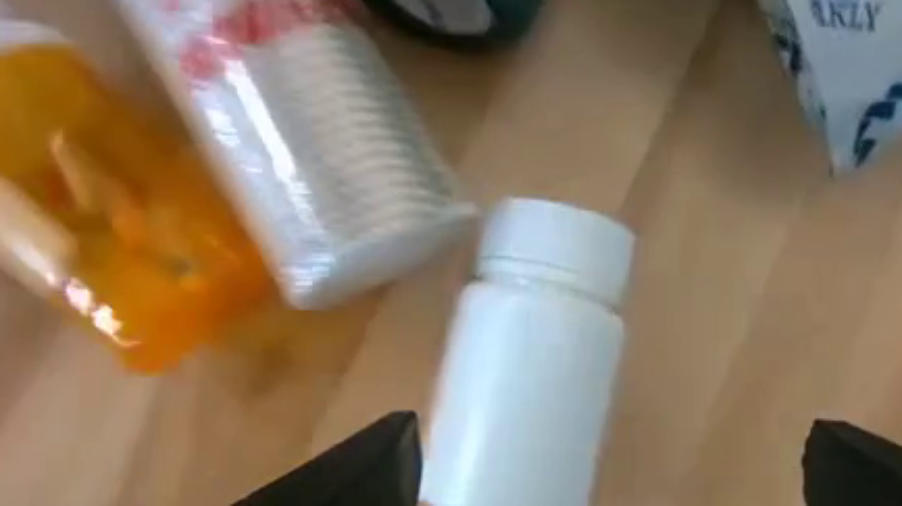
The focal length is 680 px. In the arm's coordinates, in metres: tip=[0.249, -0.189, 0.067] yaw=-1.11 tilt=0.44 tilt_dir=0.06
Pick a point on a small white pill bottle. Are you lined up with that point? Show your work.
Small white pill bottle: at (528, 394)
Going straight down, the gripper lands at: (567, 421)
Error right in the picture ≈ -0.009 m
Error up in the picture ≈ 0.005 m
Picture right, in the arm's axes = (cos(yaw), sin(yaw)) = (cos(-1.11), sin(-1.11)) = (0.445, -0.896)
Picture up, in the arm's axes = (-sin(yaw), cos(yaw)) = (0.896, 0.445)
Move = error right × picture right + error up × picture up = -0.009 × (0.445, -0.896) + 0.005 × (0.896, 0.445) = (0.000, 0.010) m
New position = tip + move = (0.249, -0.189) + (0.000, 0.010) = (0.249, -0.179) m
Length of the move = √(0.000² + 0.010²) = 0.010 m
Lined up (within 0.02 m)? 0.010 < 0.02, so yes
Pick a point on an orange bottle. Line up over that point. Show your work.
Orange bottle: at (86, 192)
Going straight down, the gripper lands at: (567, 421)
Error right in the picture ≈ -0.101 m
Error up in the picture ≈ 0.049 m
Picture right, in the arm's axes = (cos(yaw), sin(yaw)) = (cos(-1.11), sin(-1.11)) = (0.445, -0.896)
Picture up, in the arm's axes = (-sin(yaw), cos(yaw)) = (0.896, 0.445)
Move = error right × picture right + error up × picture up = -0.101 × (0.445, -0.896) + 0.049 × (0.896, 0.445) = (-0.001, 0.112) m
New position = tip + move = (0.249, -0.189) + (-0.001, 0.112) = (0.248, -0.077) m
Length of the move = √((-0.001)² + 0.112²) = 0.112 m
Lined up to begin with (within 0.02 m)? 0.112 ≥ 0.02, so no
